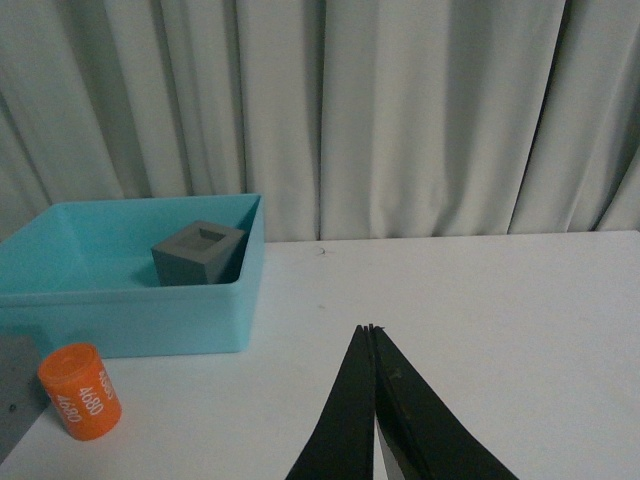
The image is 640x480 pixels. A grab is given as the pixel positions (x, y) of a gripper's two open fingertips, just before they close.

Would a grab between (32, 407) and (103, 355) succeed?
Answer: Yes

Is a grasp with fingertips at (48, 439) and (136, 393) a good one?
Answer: No

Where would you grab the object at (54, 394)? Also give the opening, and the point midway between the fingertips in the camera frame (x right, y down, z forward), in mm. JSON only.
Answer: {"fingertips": [[37, 407], [118, 365]], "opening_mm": 69, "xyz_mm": [-221, 129, 362]}

